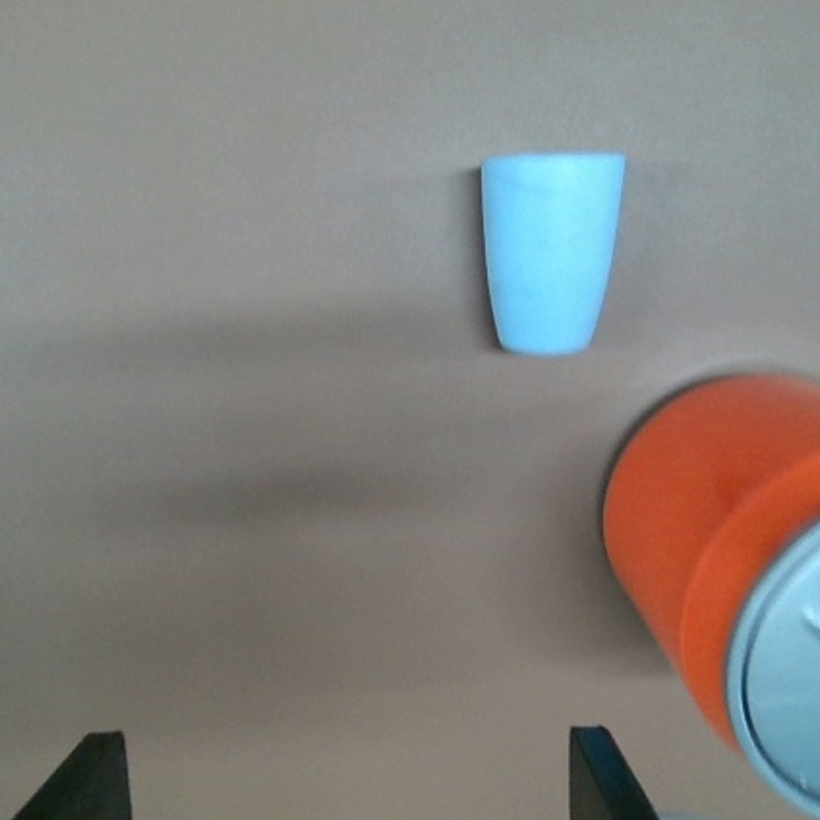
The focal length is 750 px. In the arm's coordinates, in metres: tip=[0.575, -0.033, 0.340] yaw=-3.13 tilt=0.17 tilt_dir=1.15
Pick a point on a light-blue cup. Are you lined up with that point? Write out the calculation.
Light-blue cup: at (552, 202)
Going straight down, the gripper lands at: (413, 418)
Error right in the image ≈ 0.076 m
Error up in the image ≈ 0.130 m
Image right, in the arm's axes = (cos(yaw), sin(yaw)) = (cos(-3.13), sin(-3.13)) = (-1.000, -0.012)
Image up, in the arm's axes = (-sin(yaw), cos(yaw)) = (0.012, -1.000)
Move = error right * image right + error up * image up = 0.076 * (-1.000, -0.012) + 0.130 * (0.012, -1.000) = (-0.074, -0.131) m
New position = tip + move = (0.575, -0.033) + (-0.074, -0.131) = (0.501, -0.164) m
Length of the move = sqrt((-0.074)^2 + (-0.131)^2) = 0.150 m
Lined up (within 0.02 m)? 0.150 >= 0.02, so no
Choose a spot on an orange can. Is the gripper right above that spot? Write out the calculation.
Orange can: at (809, 546)
Going straight down, the gripper lands at: (413, 418)
Error right in the image ≈ 0.164 m
Error up in the image ≈ -0.008 m
Image right, in the arm's axes = (cos(yaw), sin(yaw)) = (cos(-3.13), sin(-3.13)) = (-1.000, -0.012)
Image up, in the arm's axes = (-sin(yaw), cos(yaw)) = (0.012, -1.000)
Move = error right * image right + error up * image up = 0.164 * (-1.000, -0.012) + (-0.008) * (0.012, -1.000) = (-0.164, 0.006) m
New position = tip + move = (0.575, -0.033) + (-0.164, 0.006) = (0.411, -0.027) m
Length of the move = sqrt((-0.164)^2 + 0.006^2) = 0.164 m
Lined up (within 0.02 m)? 0.164 >= 0.02, so no
